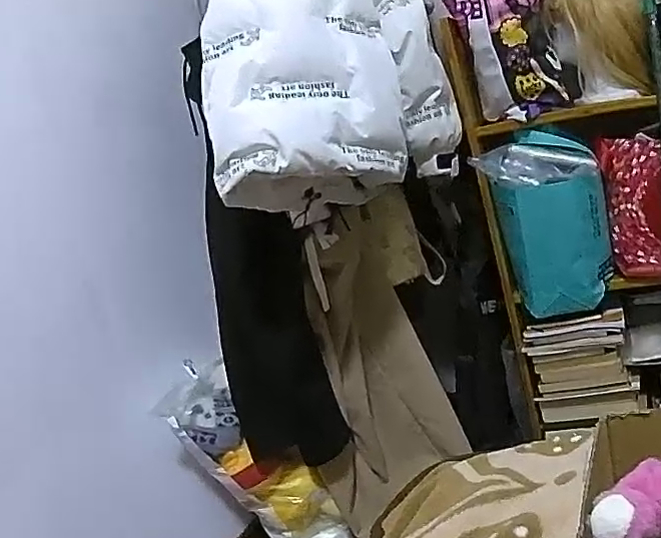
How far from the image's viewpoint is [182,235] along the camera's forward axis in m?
1.272

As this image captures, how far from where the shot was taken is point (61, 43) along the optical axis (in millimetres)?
1096

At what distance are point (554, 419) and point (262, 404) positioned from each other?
0.564 metres

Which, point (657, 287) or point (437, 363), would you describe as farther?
point (437, 363)

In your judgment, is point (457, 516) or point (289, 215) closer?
point (457, 516)

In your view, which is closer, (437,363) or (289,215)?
(289,215)

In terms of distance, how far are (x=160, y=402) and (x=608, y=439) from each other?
0.946m

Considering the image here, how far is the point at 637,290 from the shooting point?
1.049m

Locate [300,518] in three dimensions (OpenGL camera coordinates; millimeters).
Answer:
(-70, -472, -1127)

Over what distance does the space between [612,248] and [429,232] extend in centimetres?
37.4

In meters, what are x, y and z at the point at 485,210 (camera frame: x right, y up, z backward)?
(0.274, 0.109, -1.096)

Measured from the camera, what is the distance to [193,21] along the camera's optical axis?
1.394m

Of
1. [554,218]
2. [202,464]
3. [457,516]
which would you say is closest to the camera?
[457,516]

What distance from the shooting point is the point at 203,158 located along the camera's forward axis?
1.352 metres

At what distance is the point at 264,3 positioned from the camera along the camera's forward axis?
2.805 feet

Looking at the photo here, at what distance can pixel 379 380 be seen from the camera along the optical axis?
114.9 centimetres

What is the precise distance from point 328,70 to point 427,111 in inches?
8.79

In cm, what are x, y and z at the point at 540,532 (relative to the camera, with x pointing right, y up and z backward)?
(16.4, -20.9, -43.9)

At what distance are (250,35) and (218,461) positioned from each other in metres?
0.733

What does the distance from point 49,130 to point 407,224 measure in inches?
28.03

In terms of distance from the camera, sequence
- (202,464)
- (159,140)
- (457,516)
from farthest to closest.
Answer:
(159,140) > (202,464) > (457,516)

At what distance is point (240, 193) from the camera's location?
821 millimetres

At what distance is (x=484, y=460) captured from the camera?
2.008 ft
